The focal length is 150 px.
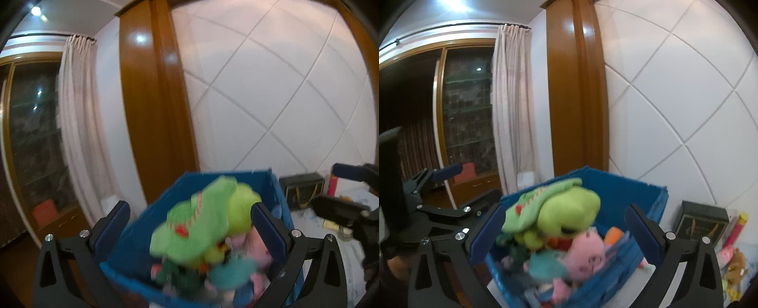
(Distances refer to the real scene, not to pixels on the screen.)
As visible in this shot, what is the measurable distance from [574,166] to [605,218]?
1.302ft

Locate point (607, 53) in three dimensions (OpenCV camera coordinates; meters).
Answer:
(0.258, -0.671, 0.693)

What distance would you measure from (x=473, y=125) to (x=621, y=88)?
1492 mm

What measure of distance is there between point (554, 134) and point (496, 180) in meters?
0.914

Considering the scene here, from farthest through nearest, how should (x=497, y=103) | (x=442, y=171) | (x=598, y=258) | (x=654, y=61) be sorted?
1. (x=497, y=103)
2. (x=654, y=61)
3. (x=598, y=258)
4. (x=442, y=171)

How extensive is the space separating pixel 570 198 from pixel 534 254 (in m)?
0.157

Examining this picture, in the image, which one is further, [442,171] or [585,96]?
[585,96]

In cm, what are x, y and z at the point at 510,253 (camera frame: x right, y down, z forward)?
(-13.9, 23.2, 30.1)

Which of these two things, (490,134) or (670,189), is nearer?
(670,189)

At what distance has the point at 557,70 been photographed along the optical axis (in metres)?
0.841

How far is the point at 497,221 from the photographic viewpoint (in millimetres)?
92

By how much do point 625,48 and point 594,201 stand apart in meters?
0.852

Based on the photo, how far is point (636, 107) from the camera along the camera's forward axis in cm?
68.0

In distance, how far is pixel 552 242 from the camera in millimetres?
294

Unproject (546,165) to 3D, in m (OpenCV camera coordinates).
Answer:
(-0.195, 0.038, 1.508)

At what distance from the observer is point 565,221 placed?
8.70 inches

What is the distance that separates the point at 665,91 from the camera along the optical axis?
53.2 cm

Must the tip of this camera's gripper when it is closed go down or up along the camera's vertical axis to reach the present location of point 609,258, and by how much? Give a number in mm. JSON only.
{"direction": "down", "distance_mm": 144}

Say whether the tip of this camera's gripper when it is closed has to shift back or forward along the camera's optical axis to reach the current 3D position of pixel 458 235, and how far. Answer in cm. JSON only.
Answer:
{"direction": "back", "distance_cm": 6.9}

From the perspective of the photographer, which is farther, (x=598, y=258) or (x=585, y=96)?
(x=585, y=96)

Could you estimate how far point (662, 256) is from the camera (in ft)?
0.180

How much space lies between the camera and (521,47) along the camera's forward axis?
1.214 m

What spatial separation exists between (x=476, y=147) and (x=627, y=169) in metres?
1.529

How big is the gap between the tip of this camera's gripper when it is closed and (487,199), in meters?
0.081

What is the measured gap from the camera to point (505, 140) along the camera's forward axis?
129.5cm

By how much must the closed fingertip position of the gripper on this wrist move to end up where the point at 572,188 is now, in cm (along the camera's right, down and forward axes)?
(1.2, 1.3, 14.6)

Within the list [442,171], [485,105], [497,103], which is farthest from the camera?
[485,105]
